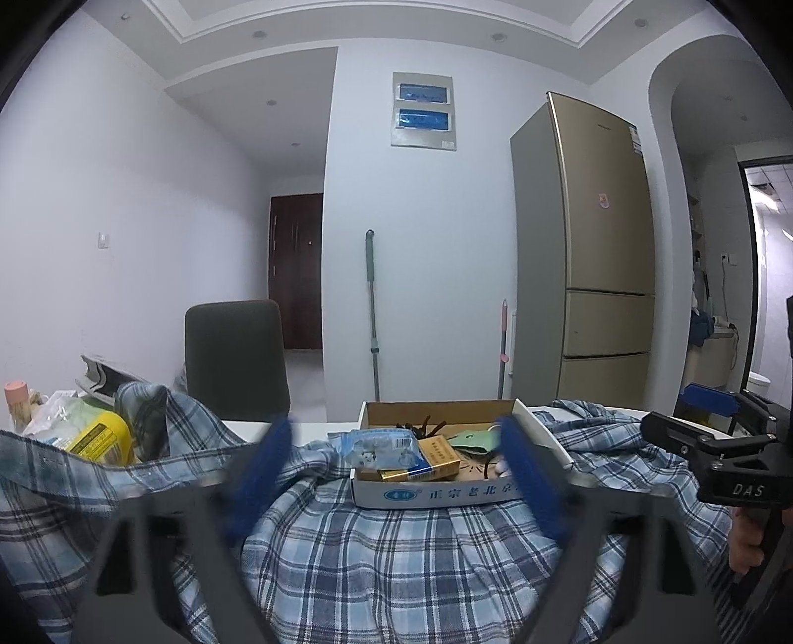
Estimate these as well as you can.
The length of the blue packet at (384, 448) is about 8.4 cm.
Depth-wise, of the fridge at (582, 193) and the box at (469, 488), the nearer is the box.
The distance from the camera to the blue packet at (384, 448) is 28.9 cm.
